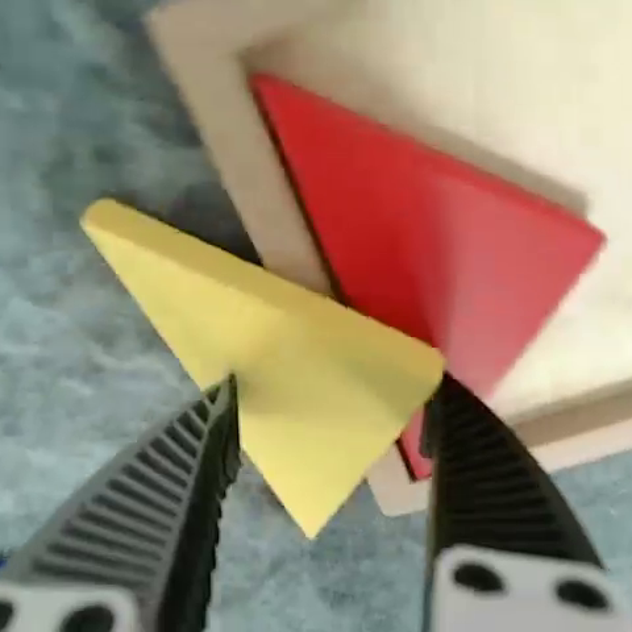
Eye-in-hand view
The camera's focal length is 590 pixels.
Input: The yellow triangle seen at [278, 356] stays where it is. Does the red triangle seen at [437, 249] need to move up or down in the image to get there?
a. down
b. up
Output: a. down
Input: I'm curious, is the red triangle seen at [437, 249] narrower than 1.2 cm?
a. Yes
b. No
Output: b. No
Input: The yellow triangle seen at [278, 356] is where the red triangle seen at [437, 249] has to end up. Which way does it move, left or right?
a. right
b. left
Output: b. left
